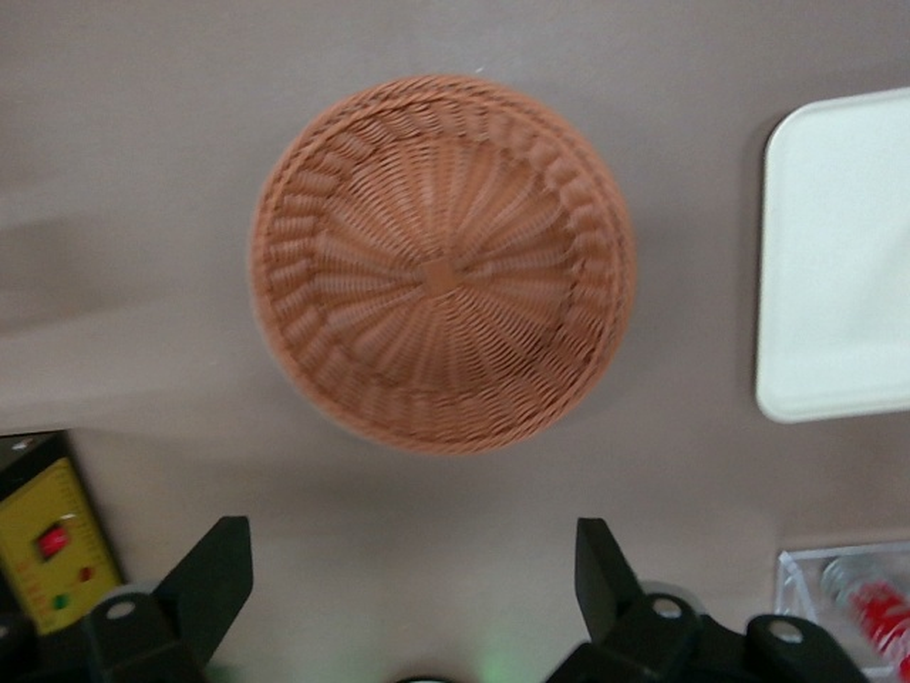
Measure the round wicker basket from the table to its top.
Approximately 6.1 centimeters.

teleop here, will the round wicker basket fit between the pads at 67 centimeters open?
Yes.

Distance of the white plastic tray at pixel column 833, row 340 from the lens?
Approximately 47.5 centimeters.

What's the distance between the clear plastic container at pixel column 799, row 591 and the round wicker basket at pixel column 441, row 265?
Approximately 48.8 centimeters.

